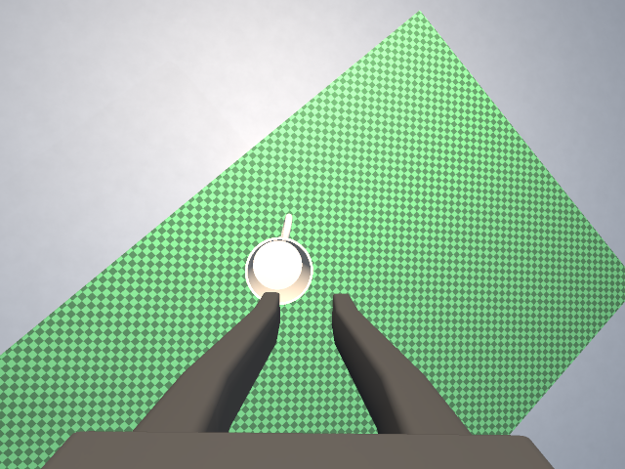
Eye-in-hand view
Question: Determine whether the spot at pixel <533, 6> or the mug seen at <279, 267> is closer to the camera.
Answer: Should be the mug seen at <279, 267>.

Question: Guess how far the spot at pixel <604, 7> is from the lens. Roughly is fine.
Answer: The spot at pixel <604, 7> sits about 1.5 m away.

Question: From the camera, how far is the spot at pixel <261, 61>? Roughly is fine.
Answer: 1.2 m from the camera.

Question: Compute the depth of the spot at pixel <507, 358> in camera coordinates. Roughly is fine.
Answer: Around 0.5 m.

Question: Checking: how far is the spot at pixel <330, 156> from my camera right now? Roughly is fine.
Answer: 0.5 m or so.

